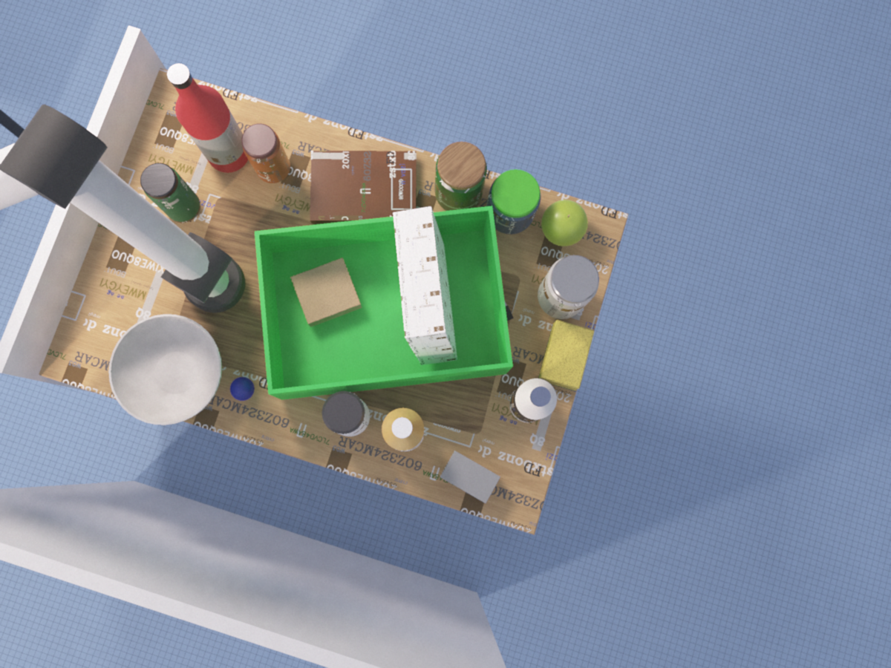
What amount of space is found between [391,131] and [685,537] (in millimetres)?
1303

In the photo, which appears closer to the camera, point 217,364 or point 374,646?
point 374,646

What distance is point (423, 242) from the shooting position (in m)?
1.298

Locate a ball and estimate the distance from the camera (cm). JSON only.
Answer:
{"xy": [242, 388], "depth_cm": 138.0}

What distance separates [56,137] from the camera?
885 mm

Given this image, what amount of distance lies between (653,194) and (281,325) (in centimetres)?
122.4

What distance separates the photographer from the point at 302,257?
57.13 inches

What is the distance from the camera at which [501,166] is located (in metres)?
2.256

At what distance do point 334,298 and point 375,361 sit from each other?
0.412ft

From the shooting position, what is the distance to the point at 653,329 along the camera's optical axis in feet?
7.210

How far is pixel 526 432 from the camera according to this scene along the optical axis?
141.8cm

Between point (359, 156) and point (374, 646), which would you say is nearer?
point (374, 646)

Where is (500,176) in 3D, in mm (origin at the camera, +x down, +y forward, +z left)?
(-257, 1374, -89)

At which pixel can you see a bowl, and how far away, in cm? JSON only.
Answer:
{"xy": [165, 369], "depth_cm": 141.6}

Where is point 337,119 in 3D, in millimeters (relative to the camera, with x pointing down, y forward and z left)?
(-575, 2266, 290)

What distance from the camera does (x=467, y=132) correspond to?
2.268 meters

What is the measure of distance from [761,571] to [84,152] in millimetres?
1861

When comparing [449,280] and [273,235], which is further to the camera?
[449,280]

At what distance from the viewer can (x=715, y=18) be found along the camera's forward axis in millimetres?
2333
